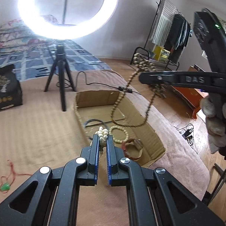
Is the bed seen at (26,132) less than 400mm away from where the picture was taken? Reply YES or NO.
YES.
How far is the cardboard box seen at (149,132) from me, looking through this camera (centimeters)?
Around 31.5cm.
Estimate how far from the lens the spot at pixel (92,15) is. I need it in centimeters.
About 22.5cm from the camera.
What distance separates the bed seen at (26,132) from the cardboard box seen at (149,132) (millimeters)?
The distance is about 345mm.
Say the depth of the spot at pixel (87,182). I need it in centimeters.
I'd estimate 6.3cm.
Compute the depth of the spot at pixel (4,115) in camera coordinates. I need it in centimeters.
It's roughly 24.7cm from the lens.
